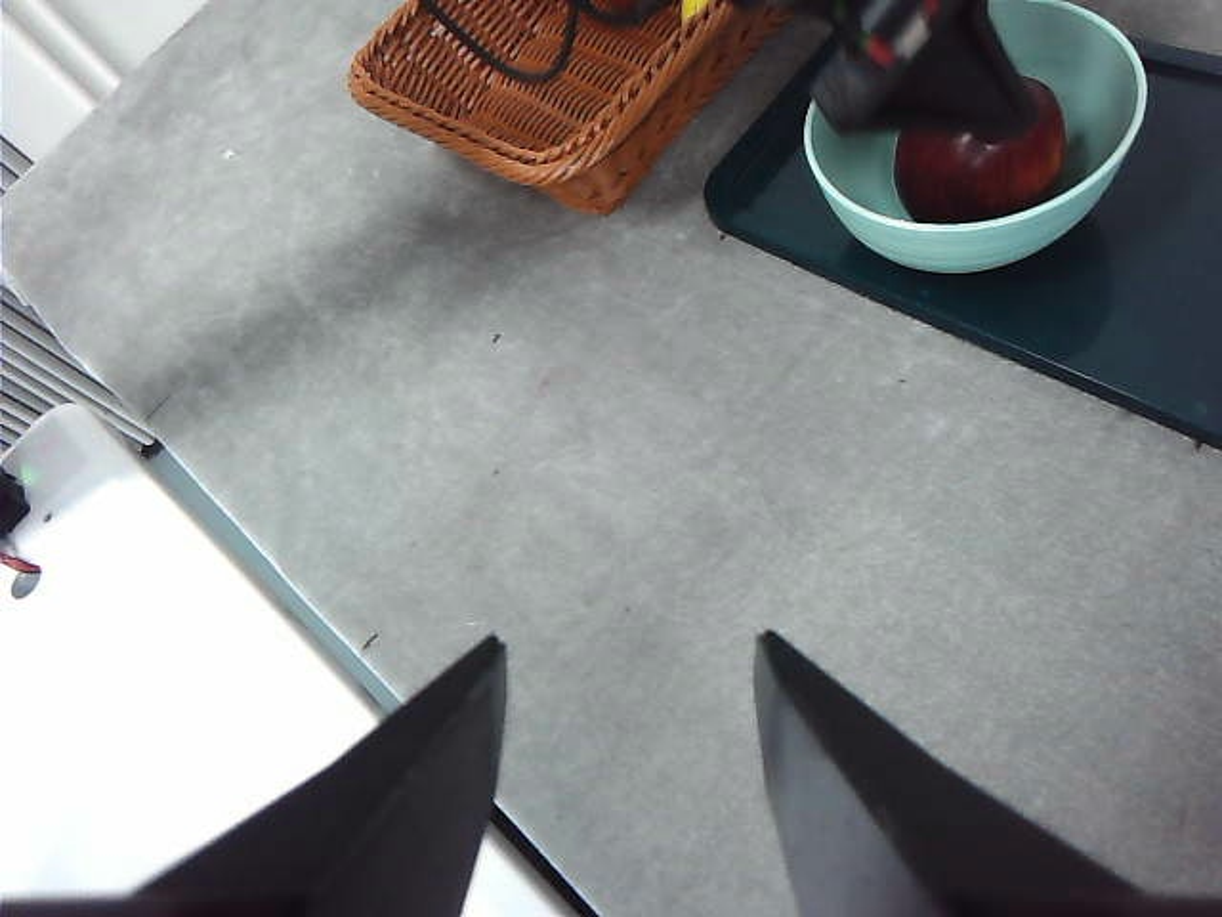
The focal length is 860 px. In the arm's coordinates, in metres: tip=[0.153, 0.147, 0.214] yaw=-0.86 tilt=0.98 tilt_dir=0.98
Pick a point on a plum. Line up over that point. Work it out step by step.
Plum: pixel (974, 172)
Where the gripper would land: (844, 850)
Offset right in the image ≈ 0.083 m
Offset up in the image ≈ 0.220 m
Image right, in the arm's axes = (cos(yaw), sin(yaw)) = (cos(-0.86), sin(-0.86)) = (0.652, -0.758)
Image up, in the arm's axes = (-sin(yaw), cos(yaw)) = (0.758, 0.652)
Move = offset right × image right + offset up × image up = 0.083 × (0.652, -0.758) + 0.220 × (0.758, 0.652) = (0.221, 0.081) m
Goal = tip + move = (0.153, 0.147) + (0.221, 0.081) = (0.374, 0.228) m
Length of the move = √(0.221² + 0.081²) = 0.235 m
Lined up already (within 0.02 m)? 0.235 ≥ 0.02, so no
